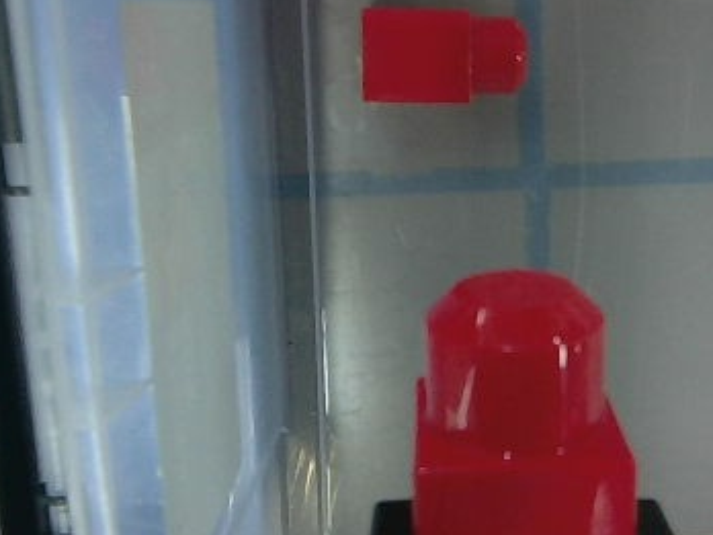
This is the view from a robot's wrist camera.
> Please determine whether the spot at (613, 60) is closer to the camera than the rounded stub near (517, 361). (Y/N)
N
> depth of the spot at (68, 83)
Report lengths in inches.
7.6
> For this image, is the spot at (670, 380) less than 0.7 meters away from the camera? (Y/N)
Y
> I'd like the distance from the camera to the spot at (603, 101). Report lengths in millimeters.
354
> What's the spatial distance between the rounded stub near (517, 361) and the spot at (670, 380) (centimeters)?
27.6
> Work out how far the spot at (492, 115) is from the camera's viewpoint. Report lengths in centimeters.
35.6
